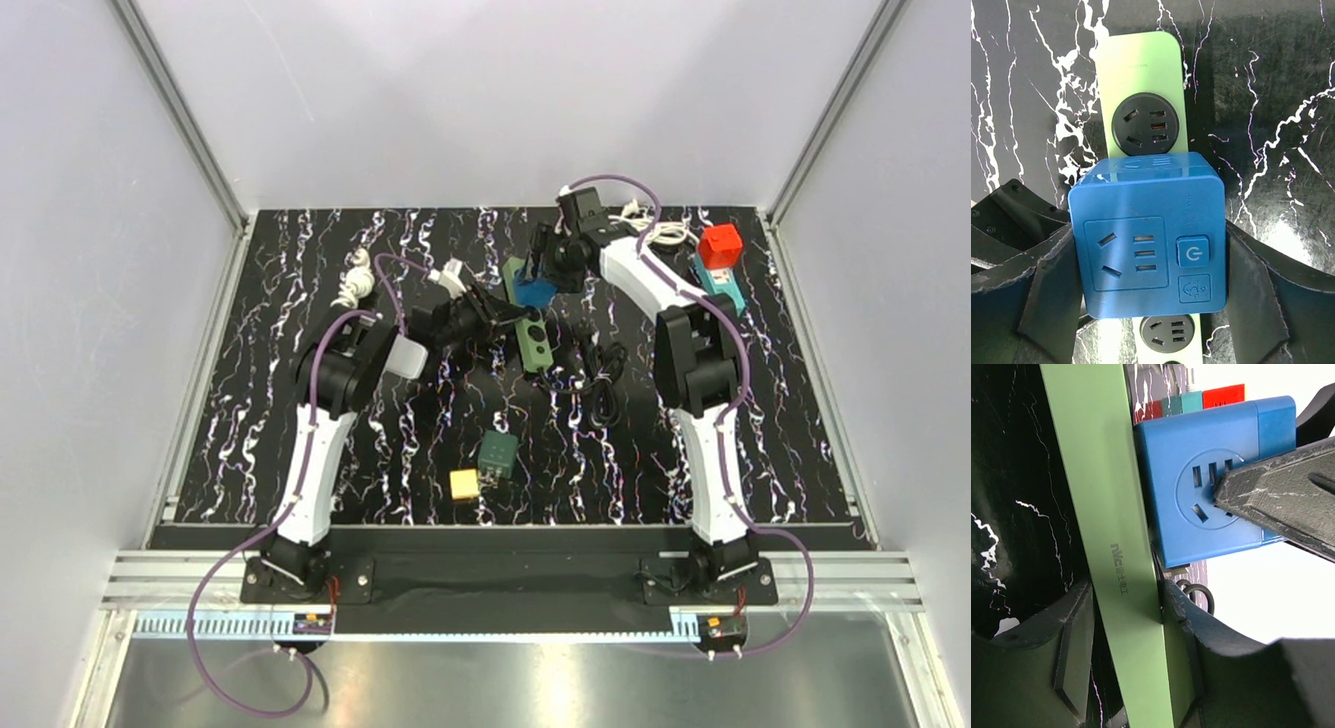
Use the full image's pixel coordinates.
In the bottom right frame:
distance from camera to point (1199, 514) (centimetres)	12
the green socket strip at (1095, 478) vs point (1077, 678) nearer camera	point (1077, 678)
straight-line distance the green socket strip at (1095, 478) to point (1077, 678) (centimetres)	7
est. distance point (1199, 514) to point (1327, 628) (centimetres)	70
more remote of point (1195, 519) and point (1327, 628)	point (1327, 628)
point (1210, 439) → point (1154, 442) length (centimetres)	2
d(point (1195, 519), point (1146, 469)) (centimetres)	3
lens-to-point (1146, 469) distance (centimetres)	12
